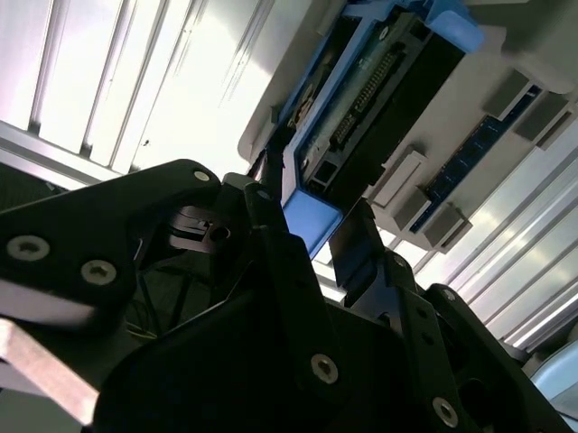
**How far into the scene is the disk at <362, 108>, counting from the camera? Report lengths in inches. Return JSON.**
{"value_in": 4.9}

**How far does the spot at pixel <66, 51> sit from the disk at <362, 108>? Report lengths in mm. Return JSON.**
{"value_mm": 238}

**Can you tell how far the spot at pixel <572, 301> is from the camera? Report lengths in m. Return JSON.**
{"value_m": 0.388}

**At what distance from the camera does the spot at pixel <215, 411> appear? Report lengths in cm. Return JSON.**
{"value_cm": 5.7}

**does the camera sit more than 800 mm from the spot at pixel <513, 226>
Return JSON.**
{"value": false}

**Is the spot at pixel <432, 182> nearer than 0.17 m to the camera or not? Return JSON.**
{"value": false}

